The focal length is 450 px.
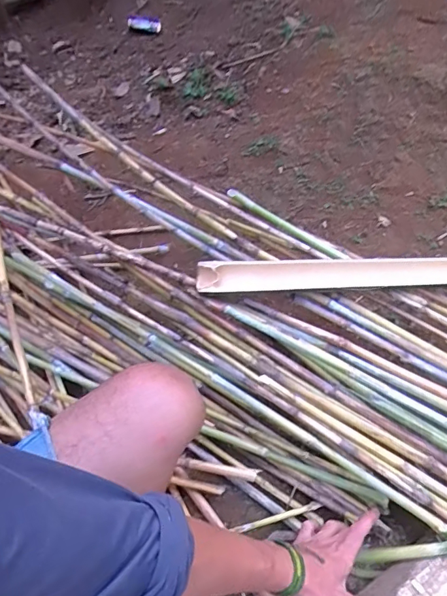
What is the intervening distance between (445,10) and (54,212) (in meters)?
1.50

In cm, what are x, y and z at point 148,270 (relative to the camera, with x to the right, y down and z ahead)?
(-12.3, -4.4, 73.3)

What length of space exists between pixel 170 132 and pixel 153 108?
12.7cm

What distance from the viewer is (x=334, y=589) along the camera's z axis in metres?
0.51

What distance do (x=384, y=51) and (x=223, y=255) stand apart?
3.310 feet

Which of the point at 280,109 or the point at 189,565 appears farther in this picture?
the point at 280,109

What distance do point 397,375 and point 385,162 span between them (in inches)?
26.09

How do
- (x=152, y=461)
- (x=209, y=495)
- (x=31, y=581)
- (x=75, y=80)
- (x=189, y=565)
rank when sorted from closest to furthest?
(x=31, y=581), (x=189, y=565), (x=152, y=461), (x=209, y=495), (x=75, y=80)

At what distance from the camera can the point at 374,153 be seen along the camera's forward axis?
3.808 feet

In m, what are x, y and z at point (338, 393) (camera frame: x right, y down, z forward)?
(0.166, 0.138, 0.648)

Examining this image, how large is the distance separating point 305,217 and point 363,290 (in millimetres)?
384

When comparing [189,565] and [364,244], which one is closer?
[189,565]

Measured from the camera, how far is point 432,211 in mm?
1030

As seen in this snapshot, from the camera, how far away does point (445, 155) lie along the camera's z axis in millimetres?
1127

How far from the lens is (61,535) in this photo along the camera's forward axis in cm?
29.9

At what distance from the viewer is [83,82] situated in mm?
1458

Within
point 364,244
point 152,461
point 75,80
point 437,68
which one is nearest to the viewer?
point 152,461

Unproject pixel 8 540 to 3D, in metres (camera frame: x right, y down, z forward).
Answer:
(-0.127, 0.143, 0.265)

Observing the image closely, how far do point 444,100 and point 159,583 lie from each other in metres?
1.33

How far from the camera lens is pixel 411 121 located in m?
1.21

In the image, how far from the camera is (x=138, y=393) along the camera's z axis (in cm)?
42.9

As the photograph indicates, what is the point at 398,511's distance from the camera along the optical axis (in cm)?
67.9
